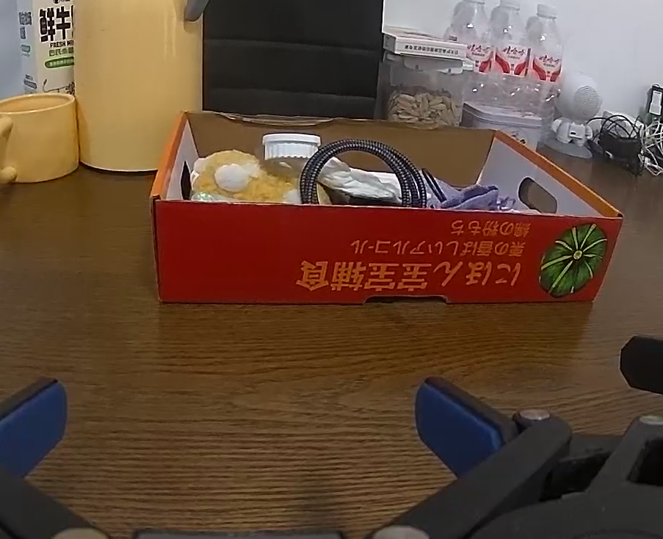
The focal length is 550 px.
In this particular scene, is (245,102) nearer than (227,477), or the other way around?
(227,477)

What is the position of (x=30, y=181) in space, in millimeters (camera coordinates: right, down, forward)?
(-301, -89, 489)

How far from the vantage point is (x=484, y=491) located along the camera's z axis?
7.5cm

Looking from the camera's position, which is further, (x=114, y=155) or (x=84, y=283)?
(x=114, y=155)

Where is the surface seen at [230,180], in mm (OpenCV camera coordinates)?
(-68, -61, 366)

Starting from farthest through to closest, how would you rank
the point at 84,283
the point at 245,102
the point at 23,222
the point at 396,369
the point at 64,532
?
the point at 245,102 → the point at 23,222 → the point at 84,283 → the point at 396,369 → the point at 64,532

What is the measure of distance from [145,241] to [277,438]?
0.722ft

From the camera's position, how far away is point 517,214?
34.0 cm

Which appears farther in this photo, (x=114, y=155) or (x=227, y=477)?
(x=114, y=155)

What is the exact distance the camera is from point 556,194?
446 mm

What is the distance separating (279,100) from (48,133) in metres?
0.29

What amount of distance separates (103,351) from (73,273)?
0.10 metres

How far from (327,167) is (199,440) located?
0.22 meters

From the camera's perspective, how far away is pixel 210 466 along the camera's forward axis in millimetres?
228

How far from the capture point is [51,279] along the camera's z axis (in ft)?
1.12

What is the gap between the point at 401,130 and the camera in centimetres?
53.7

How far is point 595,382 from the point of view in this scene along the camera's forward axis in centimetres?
31.0

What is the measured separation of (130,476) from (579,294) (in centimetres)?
33.2

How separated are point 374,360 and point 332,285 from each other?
0.06m

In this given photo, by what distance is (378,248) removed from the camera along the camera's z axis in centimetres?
33.5

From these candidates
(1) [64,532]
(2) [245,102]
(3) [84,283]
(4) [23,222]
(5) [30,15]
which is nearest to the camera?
(1) [64,532]

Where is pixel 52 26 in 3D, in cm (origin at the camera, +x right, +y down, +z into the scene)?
(-30.6, -27.6, 51.6)

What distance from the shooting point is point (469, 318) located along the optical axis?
14.12 inches
